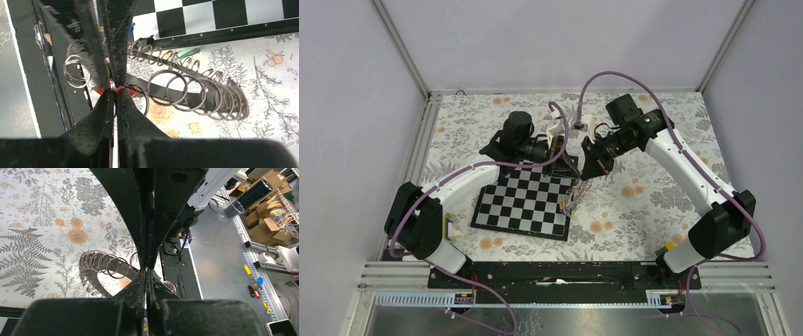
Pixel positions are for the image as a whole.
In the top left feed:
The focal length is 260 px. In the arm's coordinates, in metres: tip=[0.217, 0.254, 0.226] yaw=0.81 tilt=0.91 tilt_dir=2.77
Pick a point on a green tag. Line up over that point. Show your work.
Green tag: at (187, 53)
Where the gripper would land: (189, 66)
Offset right in the image ≈ -0.002 m
Offset up in the image ≈ 0.016 m
Image right, in the arm's axes = (cos(yaw), sin(yaw)) = (cos(0.81), sin(0.81)) = (0.689, 0.724)
Image up, in the arm's axes = (-sin(yaw), cos(yaw)) = (-0.724, 0.689)
Move = offset right × image right + offset up × image up = -0.002 × (0.689, 0.724) + 0.016 × (-0.724, 0.689) = (-0.013, 0.010) m
Target = tip + move = (0.217, 0.254) + (-0.013, 0.010) = (0.204, 0.264) m
Distance to move = √((-0.013)² + 0.010²) = 0.016 m
Lined up before the move (within 0.02 m)? 0.016 < 0.02, so yes
